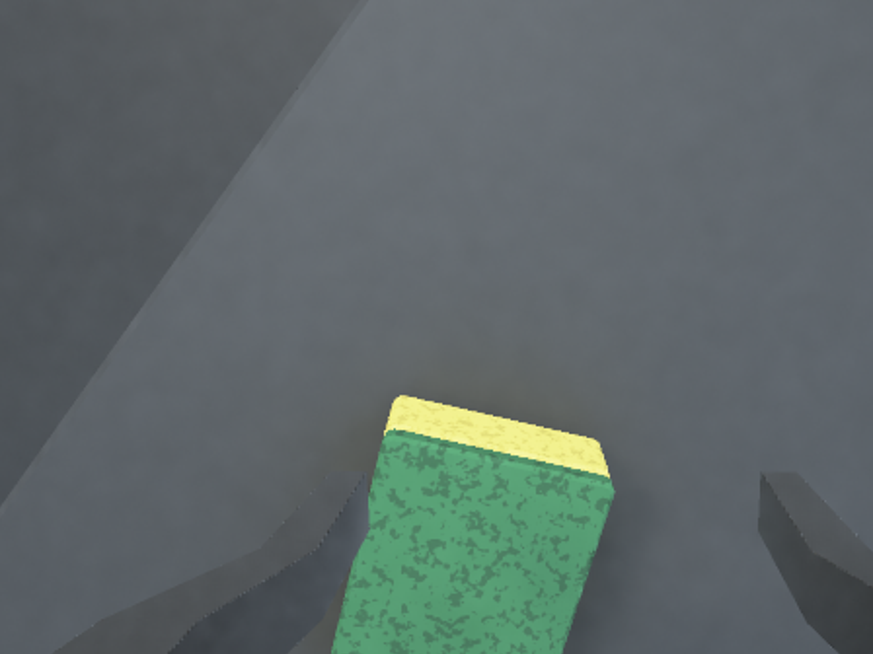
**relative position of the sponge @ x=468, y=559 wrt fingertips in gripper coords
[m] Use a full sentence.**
I can touch the sponge @ x=468, y=559 with my fingertips by moving 0.023m to the left, 0.041m down and 0.059m forward.

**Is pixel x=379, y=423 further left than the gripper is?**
Yes

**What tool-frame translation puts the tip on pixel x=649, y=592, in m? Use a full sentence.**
The fingertips will meet pixel x=649, y=592 after a gripper-frame move of 0.026m to the right, 0.070m down and 0.096m forward.

